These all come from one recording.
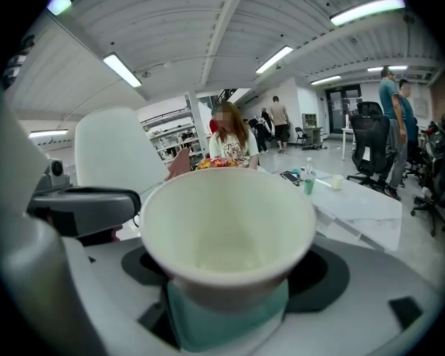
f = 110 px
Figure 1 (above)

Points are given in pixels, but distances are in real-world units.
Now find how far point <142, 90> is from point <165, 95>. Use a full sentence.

Point <142, 90> lies at a distance from point <165, 95> of about 77 centimetres.

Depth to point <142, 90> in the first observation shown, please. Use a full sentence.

Along the camera's viewing axis, point <142, 90> in the first observation shown is 228 centimetres out.

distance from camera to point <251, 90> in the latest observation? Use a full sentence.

Point <251, 90> in the latest observation lies at roughly 394 centimetres from the camera.

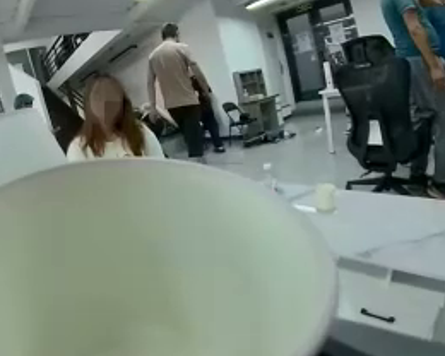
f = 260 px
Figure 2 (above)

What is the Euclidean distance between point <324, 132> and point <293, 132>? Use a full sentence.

The distance of point <324, 132> from point <293, 132> is about 52 centimetres.

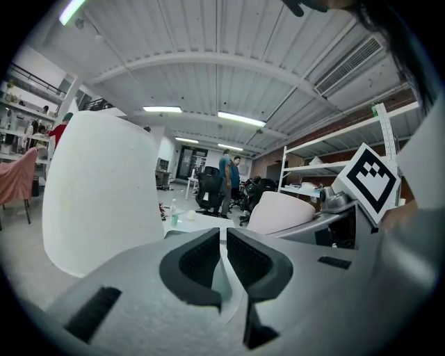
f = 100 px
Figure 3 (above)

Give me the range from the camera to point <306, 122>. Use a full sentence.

The distance from the camera to point <306, 122> comes out to 228 centimetres.

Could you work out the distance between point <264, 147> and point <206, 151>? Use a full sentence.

A string stretched from point <264, 147> to point <206, 151> would measure 293 centimetres.

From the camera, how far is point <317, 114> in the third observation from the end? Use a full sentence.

Seen from the camera, point <317, 114> in the third observation from the end lies at a depth of 330 centimetres.

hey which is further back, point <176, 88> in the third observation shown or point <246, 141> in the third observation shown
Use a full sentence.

Of the two, point <176, 88> in the third observation shown and point <246, 141> in the third observation shown, the farther is point <246, 141> in the third observation shown.

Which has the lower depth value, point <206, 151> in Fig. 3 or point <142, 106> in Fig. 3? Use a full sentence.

Weighing point <206, 151> in Fig. 3 against point <142, 106> in Fig. 3 for camera distance, the nearer is point <142, 106> in Fig. 3.

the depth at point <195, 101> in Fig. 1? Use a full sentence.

The camera sees point <195, 101> in Fig. 1 at a depth of 310 centimetres.

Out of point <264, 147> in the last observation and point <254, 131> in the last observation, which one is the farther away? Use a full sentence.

In terms of distance to the camera, between point <264, 147> in the last observation and point <254, 131> in the last observation the larger belongs to point <264, 147> in the last observation.

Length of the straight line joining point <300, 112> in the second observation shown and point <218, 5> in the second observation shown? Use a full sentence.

Point <218, 5> in the second observation shown lies at a distance from point <300, 112> in the second observation shown of about 281 centimetres.

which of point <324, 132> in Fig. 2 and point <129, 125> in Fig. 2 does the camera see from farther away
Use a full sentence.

Out of point <324, 132> in Fig. 2 and point <129, 125> in Fig. 2, the one further from the camera is point <324, 132> in Fig. 2.

